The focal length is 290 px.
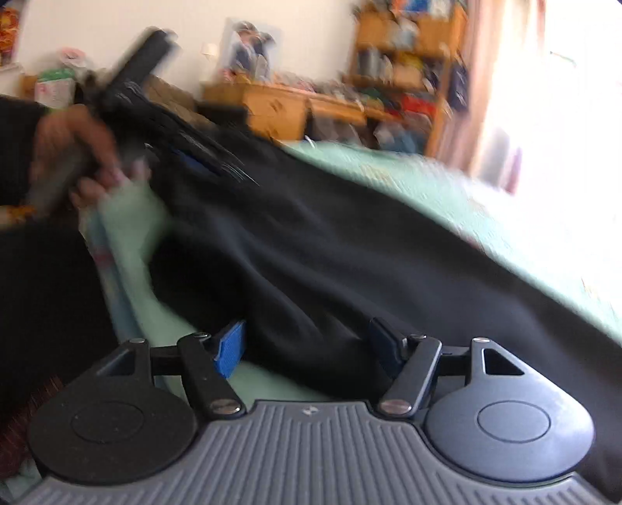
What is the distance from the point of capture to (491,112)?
1830 mm

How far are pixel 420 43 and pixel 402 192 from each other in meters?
2.12

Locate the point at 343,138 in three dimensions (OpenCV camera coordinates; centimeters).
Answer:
(26.9, -95.5, 229.3)

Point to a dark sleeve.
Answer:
(20, 148)

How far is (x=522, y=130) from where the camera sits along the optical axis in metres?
1.72

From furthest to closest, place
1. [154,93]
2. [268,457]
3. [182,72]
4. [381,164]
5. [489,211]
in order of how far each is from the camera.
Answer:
[182,72] → [154,93] → [381,164] → [489,211] → [268,457]

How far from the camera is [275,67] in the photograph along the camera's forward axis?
1858mm

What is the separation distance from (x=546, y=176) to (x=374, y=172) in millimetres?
2036

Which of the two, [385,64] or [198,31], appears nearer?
[198,31]

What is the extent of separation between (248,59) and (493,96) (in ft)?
6.37

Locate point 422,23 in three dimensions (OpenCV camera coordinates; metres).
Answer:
(0.936, -1.917, 1.730)

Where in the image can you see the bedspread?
(428, 183)

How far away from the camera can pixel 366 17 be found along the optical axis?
6.628 feet

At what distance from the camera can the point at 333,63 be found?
87.33 inches

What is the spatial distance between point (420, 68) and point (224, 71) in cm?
160.0

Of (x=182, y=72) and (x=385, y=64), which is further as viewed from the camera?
(x=385, y=64)

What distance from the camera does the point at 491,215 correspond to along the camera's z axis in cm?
69.6

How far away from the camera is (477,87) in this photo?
1840 millimetres

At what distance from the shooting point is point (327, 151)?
89.2cm
